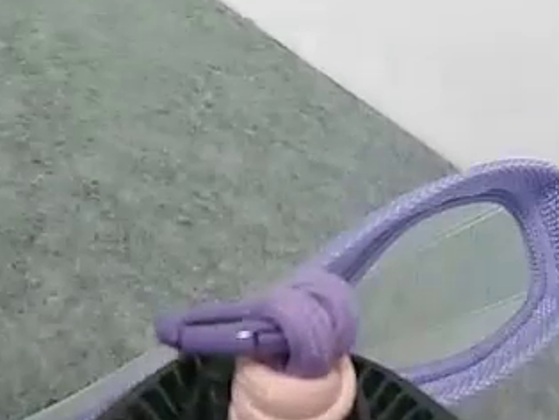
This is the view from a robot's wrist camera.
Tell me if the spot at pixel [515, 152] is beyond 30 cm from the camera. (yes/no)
yes
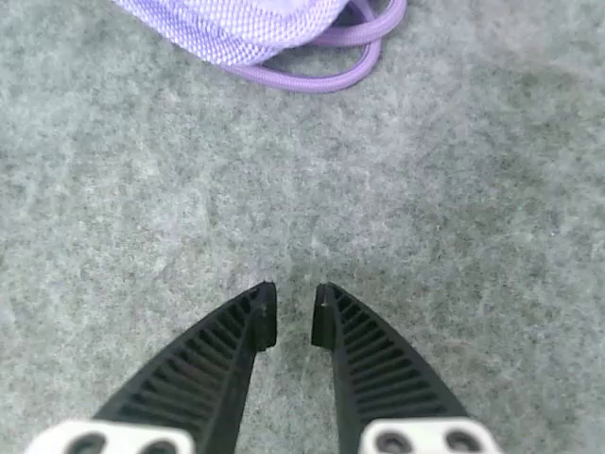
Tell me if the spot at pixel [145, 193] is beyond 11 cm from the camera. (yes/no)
yes
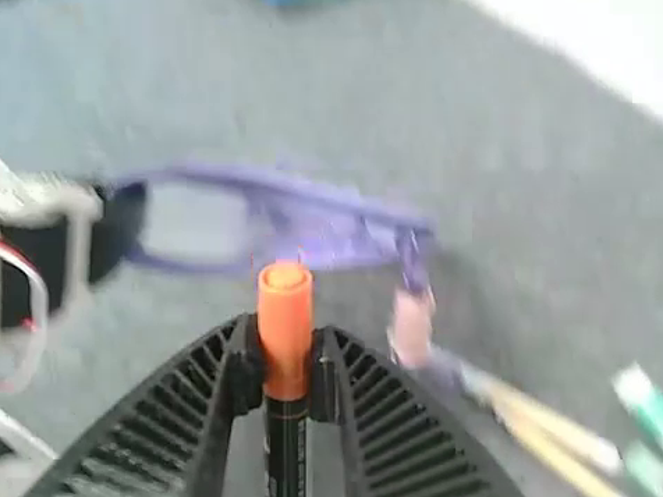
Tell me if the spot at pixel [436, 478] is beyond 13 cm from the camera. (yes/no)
no
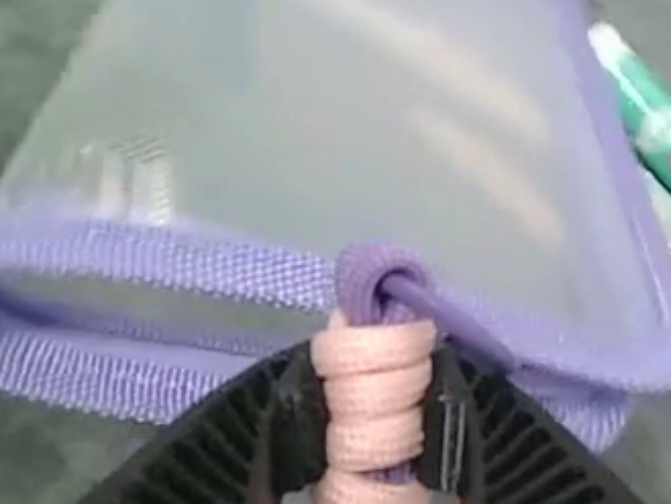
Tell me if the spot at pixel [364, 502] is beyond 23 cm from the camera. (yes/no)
no
